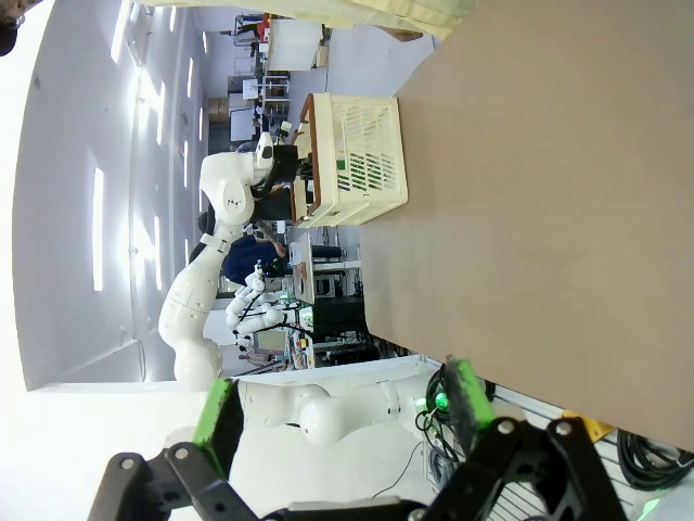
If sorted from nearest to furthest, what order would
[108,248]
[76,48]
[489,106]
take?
1. [489,106]
2. [76,48]
3. [108,248]

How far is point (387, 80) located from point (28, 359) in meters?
3.25

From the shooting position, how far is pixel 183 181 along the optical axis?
4924 millimetres

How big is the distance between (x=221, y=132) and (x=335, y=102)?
16.933ft

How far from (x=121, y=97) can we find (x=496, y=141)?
3.98 m

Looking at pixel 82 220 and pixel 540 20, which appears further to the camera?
pixel 82 220

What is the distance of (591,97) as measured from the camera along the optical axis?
34.2 centimetres

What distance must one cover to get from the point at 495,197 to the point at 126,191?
153.69 inches

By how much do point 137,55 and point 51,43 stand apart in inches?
69.28

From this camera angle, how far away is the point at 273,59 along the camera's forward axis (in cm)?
449.6

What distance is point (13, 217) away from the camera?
1.67m

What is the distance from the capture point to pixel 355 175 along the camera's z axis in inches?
31.54

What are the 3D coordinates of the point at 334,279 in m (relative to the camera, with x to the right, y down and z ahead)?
(-0.121, 0.116, 3.954)

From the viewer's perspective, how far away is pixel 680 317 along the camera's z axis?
264 mm

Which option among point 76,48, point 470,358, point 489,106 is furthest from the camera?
point 76,48

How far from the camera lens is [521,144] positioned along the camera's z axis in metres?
0.47

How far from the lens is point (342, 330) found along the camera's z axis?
10.612 ft

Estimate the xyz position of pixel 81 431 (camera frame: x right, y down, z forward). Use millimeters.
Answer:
(-1252, 773, 1430)

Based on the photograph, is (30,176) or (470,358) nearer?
(470,358)

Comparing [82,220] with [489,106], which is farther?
[82,220]

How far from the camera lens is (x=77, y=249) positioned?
254.3 cm

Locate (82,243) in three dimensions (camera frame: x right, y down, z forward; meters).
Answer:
(-2.119, -0.195, 2.640)

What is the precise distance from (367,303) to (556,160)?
809mm
